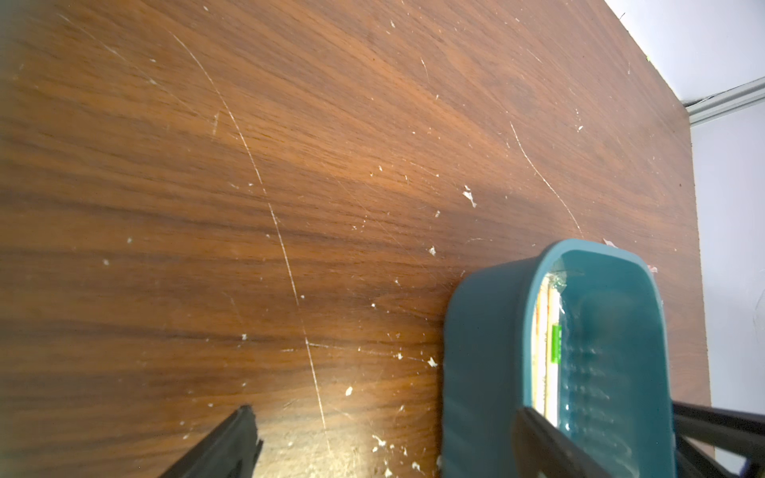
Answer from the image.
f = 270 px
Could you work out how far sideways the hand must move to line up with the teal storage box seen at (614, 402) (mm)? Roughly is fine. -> 168 millimetres right
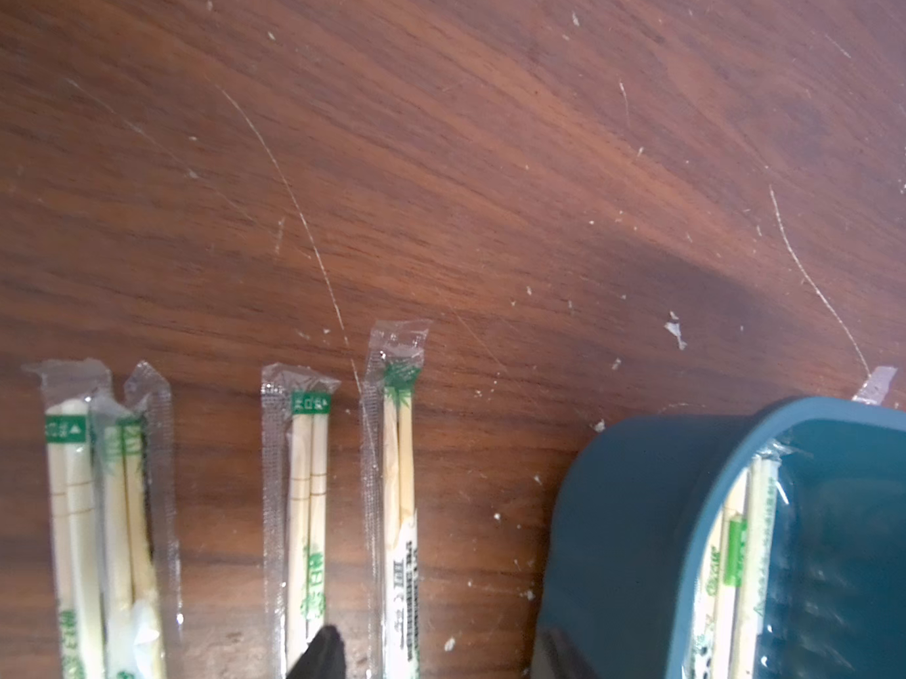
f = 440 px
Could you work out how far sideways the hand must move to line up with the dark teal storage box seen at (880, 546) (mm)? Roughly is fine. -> 183 millimetres right
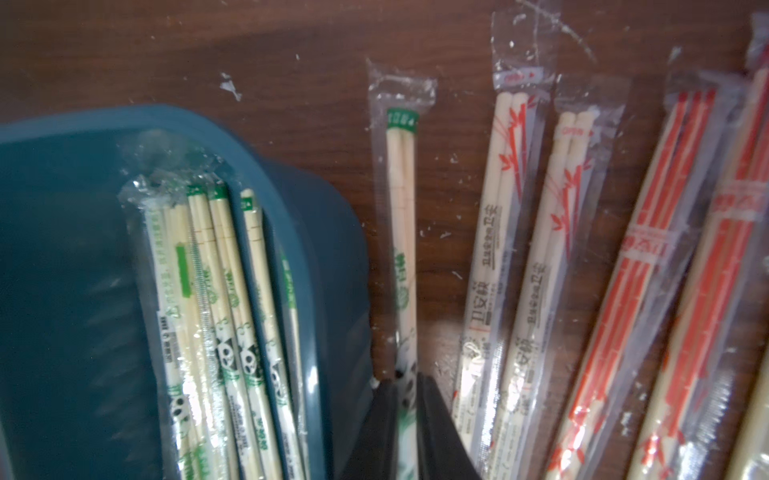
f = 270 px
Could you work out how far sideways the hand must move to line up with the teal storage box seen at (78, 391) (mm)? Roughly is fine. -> 164 millimetres left
